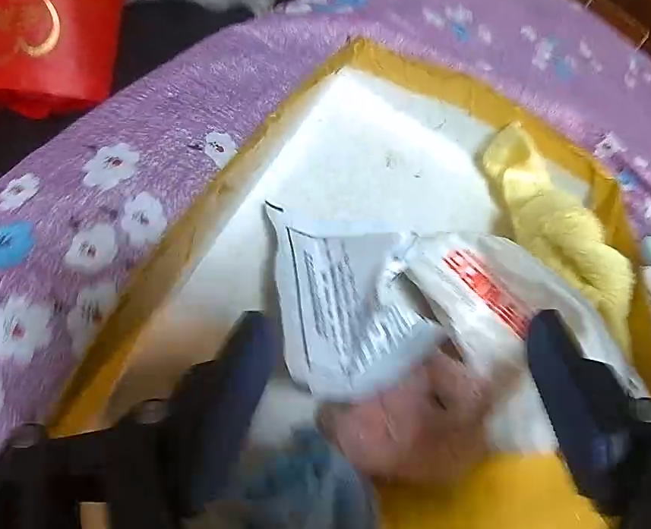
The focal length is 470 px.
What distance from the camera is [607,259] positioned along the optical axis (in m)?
0.193

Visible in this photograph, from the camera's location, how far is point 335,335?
0.519ft

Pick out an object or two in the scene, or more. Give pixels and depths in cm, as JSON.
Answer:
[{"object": "yellow towel", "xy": [564, 230], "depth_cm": 20.3}, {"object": "red bag", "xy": [36, 2], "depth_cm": 44.0}, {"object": "white printed packet", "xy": [339, 298], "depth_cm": 16.8}]

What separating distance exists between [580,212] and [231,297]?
0.165 meters

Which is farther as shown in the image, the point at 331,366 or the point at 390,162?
the point at 390,162

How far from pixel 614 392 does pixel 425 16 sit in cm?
35.3

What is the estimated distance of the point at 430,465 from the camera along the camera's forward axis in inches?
5.21

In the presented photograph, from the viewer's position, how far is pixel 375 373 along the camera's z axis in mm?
150

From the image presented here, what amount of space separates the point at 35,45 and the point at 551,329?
614 mm

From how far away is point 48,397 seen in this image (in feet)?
0.419

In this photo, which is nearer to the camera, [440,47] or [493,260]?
[493,260]

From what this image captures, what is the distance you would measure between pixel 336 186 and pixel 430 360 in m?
0.100

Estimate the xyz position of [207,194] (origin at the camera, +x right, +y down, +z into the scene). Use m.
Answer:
(-0.041, -0.023, 0.159)

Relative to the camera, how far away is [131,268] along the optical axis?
160 millimetres

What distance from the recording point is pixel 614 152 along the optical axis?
31.9 cm

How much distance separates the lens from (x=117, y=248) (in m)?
0.162

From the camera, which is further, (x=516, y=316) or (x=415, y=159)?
(x=415, y=159)

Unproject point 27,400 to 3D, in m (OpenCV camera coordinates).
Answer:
(-0.096, 0.046, 0.124)
